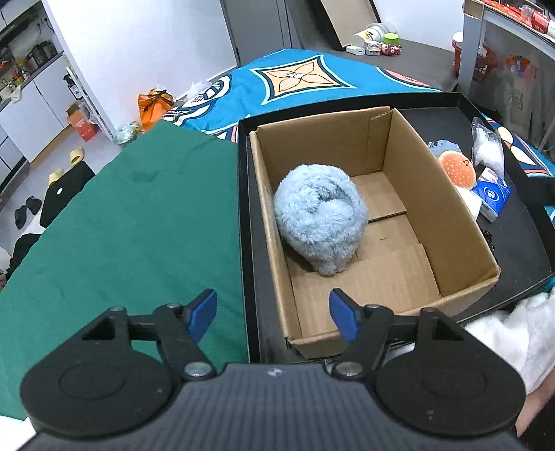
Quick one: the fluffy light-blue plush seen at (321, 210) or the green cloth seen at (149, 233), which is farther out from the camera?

green cloth

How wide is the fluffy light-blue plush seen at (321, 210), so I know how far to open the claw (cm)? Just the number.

8.7

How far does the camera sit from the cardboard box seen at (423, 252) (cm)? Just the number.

22.9

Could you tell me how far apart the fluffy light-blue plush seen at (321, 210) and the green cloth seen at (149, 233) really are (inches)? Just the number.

9.8

